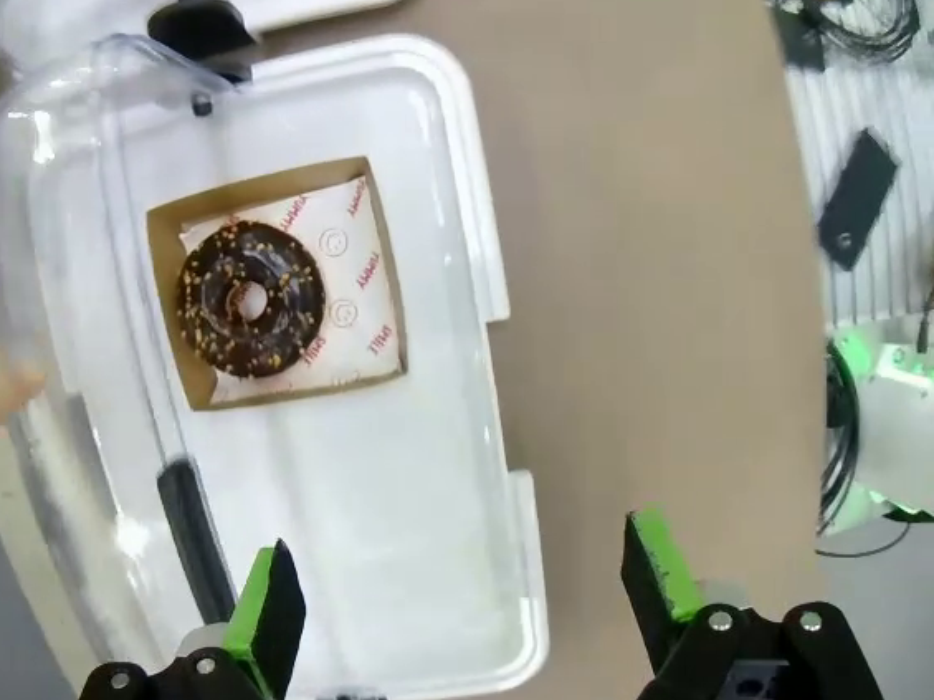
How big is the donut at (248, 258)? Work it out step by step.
Physical size: about 9.3 cm
Edge pixels: (251, 222), (251, 376)
Apparent size = 376 - 222 = 154 px
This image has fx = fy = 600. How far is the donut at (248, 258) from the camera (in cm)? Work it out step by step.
Distance from the camera = focal length * physical size / apparent size = 600 * 9.3 / 154 = 36.2 cm
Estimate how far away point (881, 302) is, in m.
0.496
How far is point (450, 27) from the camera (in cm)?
34.0
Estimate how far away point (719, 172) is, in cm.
35.1
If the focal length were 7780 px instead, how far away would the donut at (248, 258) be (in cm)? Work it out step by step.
Distance from the camera = focal length * physical size / apparent size = 7780 * 9.3 / 154 = 469.8 cm
